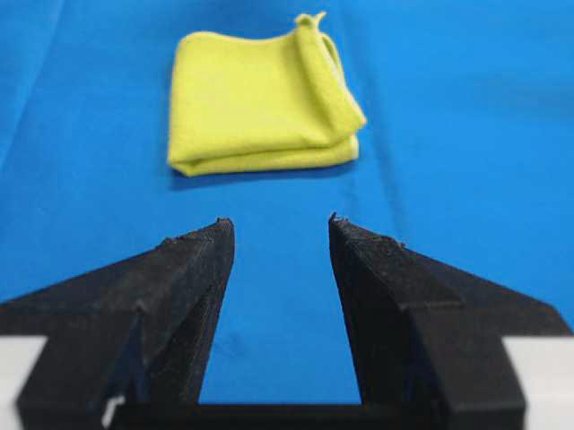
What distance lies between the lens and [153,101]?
1.536 feet

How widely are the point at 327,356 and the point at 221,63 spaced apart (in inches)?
10.28

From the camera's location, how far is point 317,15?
540mm

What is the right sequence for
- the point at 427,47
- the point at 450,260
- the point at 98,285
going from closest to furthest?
the point at 98,285 < the point at 450,260 < the point at 427,47

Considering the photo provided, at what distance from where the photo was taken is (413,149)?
0.423m

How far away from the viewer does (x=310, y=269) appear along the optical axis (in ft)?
1.162

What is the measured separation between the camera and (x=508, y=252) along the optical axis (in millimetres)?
356

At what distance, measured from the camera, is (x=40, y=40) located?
0.534 m

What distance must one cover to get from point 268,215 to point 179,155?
0.079m

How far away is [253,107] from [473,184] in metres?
0.170

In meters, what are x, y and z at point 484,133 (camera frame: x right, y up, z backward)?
(0.159, 0.060, -0.435)

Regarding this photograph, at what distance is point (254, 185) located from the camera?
1.320 feet

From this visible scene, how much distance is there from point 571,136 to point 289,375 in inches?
11.32

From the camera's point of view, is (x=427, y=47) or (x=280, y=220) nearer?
(x=280, y=220)

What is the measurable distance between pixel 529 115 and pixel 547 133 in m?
0.024

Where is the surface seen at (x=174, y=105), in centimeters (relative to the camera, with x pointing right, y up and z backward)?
(-7.9, 8.2, -44.1)

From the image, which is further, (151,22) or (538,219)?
(151,22)

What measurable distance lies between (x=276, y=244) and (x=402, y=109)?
0.168 meters

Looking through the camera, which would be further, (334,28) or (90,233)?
(334,28)

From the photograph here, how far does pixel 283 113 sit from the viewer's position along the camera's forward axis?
42.8 cm

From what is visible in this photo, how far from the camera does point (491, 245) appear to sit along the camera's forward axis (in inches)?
14.18

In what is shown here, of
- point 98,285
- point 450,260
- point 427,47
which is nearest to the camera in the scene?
point 98,285

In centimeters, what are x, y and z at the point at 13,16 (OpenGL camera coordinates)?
(-25.8, 19.1, -55.7)
